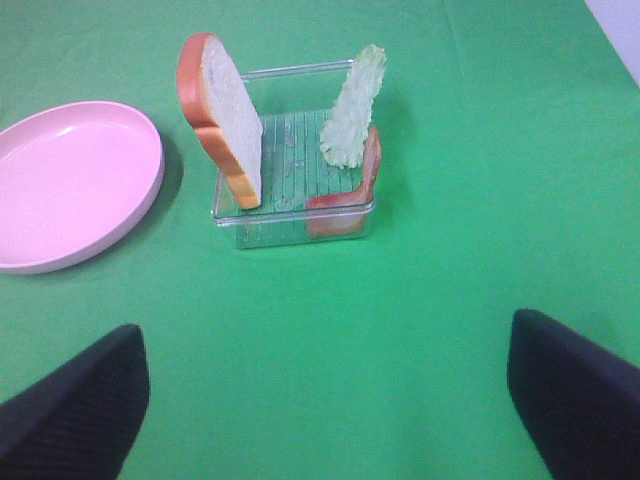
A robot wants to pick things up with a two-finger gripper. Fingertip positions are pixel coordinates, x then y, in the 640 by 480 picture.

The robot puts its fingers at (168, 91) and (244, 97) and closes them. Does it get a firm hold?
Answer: Yes

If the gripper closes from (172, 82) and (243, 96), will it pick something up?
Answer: Yes

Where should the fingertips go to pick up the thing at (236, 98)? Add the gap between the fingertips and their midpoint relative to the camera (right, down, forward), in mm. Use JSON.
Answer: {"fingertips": [[349, 159], [395, 156]], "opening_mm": 38, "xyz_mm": [42, -52, 406]}

